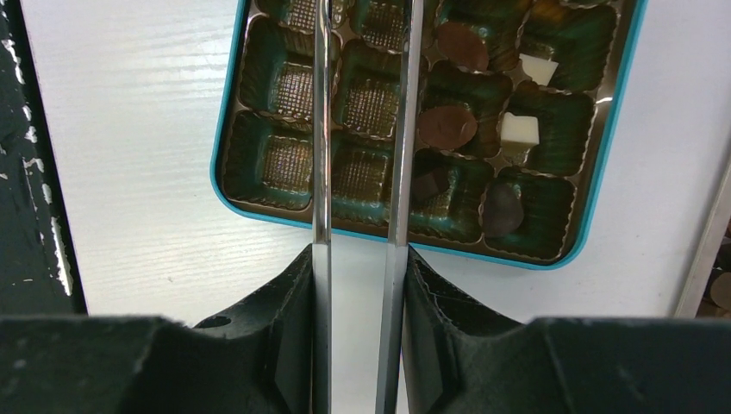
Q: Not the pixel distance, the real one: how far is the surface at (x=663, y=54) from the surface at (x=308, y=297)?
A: 27.0 cm
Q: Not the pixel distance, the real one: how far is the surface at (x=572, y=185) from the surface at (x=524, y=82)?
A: 5.7 cm
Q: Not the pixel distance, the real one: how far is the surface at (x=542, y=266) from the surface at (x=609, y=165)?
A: 10.6 cm
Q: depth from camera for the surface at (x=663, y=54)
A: 23.3 cm
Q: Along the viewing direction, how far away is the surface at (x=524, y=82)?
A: 18.7 cm
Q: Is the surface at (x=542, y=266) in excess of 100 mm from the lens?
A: yes
